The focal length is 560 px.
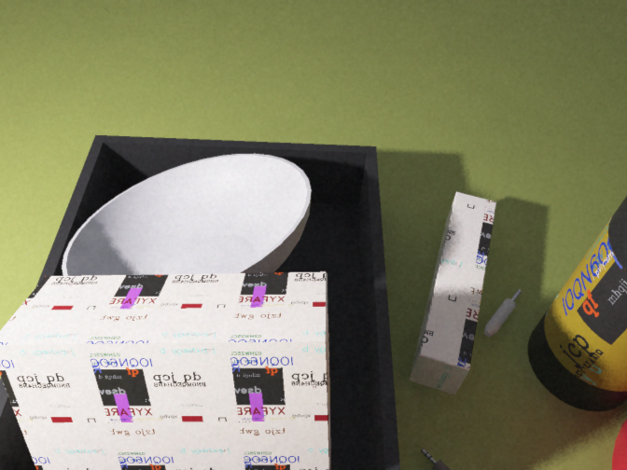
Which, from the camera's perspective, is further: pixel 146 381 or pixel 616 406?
pixel 616 406

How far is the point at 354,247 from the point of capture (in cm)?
53.9

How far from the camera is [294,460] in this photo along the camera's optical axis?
31.7 centimetres

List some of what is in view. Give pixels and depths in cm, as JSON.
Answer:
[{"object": "box", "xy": [454, 296], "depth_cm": 45.7}, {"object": "plug", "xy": [501, 315], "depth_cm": 48.9}, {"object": "bowl", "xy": [198, 221], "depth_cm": 49.7}]

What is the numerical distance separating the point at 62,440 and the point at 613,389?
37.6 cm

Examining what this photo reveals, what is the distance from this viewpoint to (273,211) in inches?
18.52

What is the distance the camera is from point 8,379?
0.293 metres

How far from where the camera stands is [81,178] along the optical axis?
0.484m

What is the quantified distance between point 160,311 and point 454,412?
0.852ft

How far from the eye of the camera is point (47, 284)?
33.0cm

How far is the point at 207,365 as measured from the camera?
28.5cm

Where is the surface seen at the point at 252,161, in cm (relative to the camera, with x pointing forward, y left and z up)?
(48.8, 5.3, 6.4)

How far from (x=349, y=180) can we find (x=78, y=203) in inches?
9.63

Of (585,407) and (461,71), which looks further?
(461,71)

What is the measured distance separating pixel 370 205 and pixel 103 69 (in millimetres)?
427

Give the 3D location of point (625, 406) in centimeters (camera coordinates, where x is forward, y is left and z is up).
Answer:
(45.3, -25.1, -13.8)

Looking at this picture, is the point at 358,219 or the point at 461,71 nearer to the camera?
the point at 358,219

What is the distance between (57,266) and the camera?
42.8 centimetres
